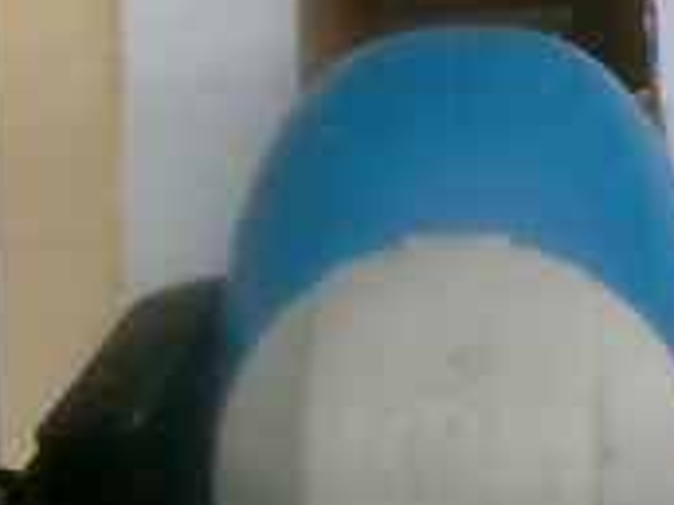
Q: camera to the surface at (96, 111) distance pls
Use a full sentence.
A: Looking through the camera, the surface at (96, 111) is about 18.0 inches away.
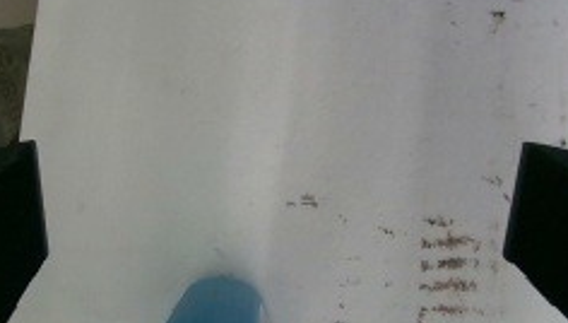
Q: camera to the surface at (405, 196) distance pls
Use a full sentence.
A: Looking through the camera, the surface at (405, 196) is about 11.3 inches away.
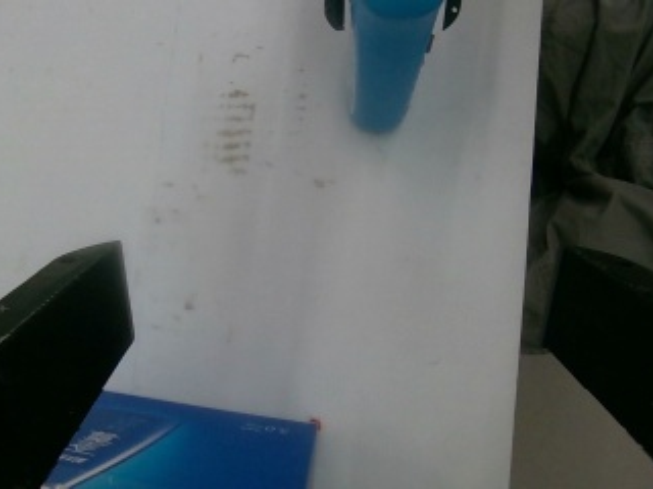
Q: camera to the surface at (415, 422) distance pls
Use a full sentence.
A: Looking through the camera, the surface at (415, 422) is about 13.3 inches away.
